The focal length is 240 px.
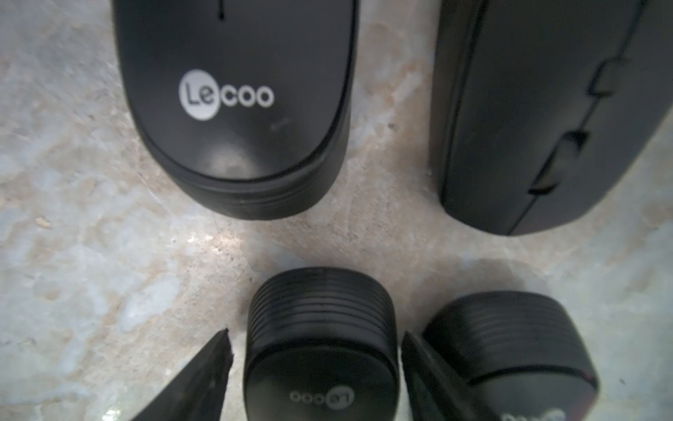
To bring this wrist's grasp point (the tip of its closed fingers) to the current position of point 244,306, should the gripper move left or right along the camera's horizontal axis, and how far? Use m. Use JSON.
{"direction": "left", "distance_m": 0.034}

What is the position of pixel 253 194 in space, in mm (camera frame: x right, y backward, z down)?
(-18, -63, -4)

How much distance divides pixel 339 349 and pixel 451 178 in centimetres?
6.0

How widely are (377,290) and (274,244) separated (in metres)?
0.04

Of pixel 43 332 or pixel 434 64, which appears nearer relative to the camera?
pixel 434 64

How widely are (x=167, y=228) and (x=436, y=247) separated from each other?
0.11 metres

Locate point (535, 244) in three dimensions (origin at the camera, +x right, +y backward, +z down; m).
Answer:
(0.086, -0.095, 0.013)

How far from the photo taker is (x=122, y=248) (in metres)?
0.10

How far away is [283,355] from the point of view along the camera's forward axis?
0.08 metres

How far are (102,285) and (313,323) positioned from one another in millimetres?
94

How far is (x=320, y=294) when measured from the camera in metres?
0.08

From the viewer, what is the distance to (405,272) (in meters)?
0.10

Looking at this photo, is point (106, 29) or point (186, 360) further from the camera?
point (186, 360)

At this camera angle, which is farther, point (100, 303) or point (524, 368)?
point (100, 303)

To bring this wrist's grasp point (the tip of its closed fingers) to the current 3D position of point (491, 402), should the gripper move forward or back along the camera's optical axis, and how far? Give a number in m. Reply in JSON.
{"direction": "back", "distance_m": 0.019}

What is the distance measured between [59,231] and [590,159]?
18.2 centimetres

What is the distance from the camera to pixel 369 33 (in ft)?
0.25

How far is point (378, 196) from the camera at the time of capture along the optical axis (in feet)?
0.29

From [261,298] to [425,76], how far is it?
0.09m

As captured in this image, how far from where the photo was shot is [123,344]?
4.30 inches

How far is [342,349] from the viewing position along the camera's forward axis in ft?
0.25

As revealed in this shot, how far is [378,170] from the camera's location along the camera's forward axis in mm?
87

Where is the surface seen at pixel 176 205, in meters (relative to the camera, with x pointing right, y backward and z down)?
(-0.056, -0.092, -0.002)

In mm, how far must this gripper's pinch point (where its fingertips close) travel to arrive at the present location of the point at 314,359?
20

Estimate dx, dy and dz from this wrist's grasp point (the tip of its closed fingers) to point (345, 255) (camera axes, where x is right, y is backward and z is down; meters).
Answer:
(0.009, -0.001, -0.034)
